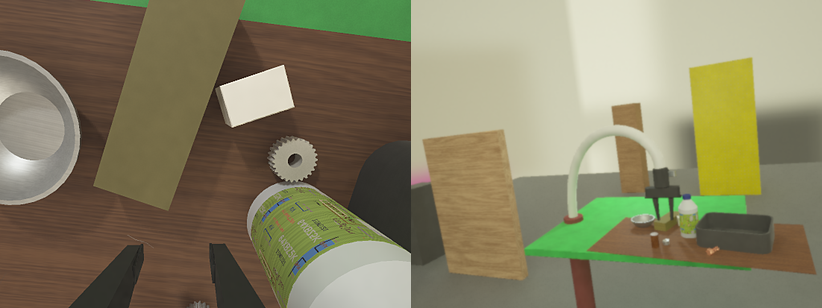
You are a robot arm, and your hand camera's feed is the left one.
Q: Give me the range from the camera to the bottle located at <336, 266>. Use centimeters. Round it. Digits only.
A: 11
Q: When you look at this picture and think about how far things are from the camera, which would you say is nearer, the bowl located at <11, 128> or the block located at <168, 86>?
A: block
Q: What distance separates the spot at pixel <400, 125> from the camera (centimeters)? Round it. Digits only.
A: 20
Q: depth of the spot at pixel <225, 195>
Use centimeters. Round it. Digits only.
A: 20
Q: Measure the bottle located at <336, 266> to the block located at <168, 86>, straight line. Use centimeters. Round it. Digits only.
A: 12
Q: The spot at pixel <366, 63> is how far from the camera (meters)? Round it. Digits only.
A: 0.19
